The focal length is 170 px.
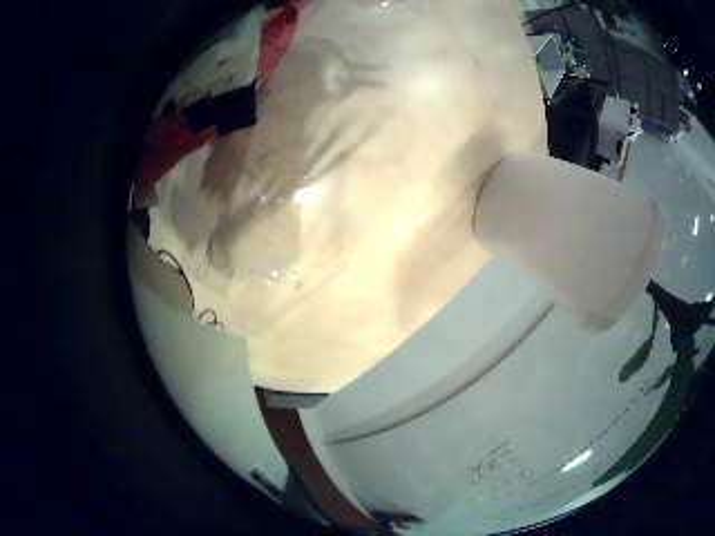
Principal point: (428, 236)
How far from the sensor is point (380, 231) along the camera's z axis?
0.537ft

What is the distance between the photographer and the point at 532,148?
23.0 centimetres

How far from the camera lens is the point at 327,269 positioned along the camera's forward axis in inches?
5.92

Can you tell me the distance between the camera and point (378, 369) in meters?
0.742

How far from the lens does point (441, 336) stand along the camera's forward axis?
705 millimetres

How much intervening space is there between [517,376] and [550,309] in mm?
301

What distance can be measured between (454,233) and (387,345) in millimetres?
260

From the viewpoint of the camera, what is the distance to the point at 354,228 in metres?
0.147

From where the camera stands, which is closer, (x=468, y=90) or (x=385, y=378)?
(x=468, y=90)

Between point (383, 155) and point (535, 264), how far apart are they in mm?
185

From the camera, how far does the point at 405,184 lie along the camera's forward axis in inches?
6.01

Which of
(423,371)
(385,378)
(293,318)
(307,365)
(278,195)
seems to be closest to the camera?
(278,195)

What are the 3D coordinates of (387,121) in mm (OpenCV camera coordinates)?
(-33, -91, 115)

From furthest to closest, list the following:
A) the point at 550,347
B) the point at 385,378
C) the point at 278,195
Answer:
the point at 385,378, the point at 550,347, the point at 278,195

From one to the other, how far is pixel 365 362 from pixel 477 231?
1.153 feet

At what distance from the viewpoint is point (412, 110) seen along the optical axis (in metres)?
0.119

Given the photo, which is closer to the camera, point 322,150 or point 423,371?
point 322,150

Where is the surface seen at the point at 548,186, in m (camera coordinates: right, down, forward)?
(0.125, -0.052, 0.148)

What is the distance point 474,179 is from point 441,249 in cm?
10.1

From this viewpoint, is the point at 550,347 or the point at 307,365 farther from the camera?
the point at 550,347

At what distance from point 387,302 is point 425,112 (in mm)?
232

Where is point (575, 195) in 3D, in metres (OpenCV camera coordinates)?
(0.143, -0.040, 0.128)

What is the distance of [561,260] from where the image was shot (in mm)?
133
